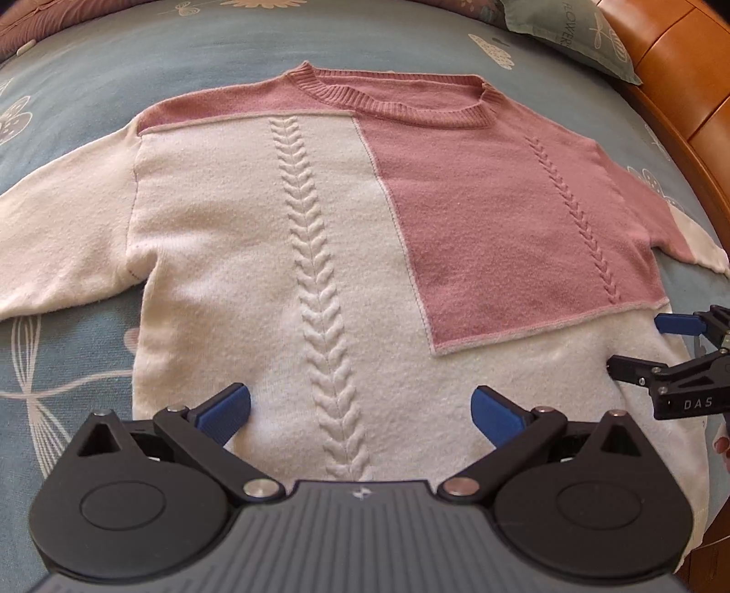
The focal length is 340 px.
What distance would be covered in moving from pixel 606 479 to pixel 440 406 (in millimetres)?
111

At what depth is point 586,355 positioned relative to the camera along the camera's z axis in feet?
0.632

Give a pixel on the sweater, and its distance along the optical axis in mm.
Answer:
[320, 256], 185 mm

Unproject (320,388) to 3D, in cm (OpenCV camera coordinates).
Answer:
(-1.9, 3.7, 15.5)

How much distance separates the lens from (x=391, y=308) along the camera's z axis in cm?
17.9

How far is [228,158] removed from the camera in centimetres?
20.2

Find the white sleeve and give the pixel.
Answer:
(64,237)

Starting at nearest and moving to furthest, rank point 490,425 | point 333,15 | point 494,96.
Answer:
point 490,425 → point 494,96 → point 333,15

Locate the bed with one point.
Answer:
(137, 59)

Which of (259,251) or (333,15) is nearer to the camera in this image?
(259,251)

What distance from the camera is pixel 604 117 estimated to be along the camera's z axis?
0.429m

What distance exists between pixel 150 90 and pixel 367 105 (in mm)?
210

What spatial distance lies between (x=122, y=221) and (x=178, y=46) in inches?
11.52

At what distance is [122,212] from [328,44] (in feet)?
1.021

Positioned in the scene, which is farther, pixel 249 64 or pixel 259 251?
pixel 249 64

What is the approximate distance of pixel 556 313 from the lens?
0.660 ft

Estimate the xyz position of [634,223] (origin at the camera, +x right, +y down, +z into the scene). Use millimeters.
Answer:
(291, -90, 267)

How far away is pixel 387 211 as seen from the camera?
0.206m

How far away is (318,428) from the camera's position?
14.6 cm

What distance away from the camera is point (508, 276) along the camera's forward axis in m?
0.204
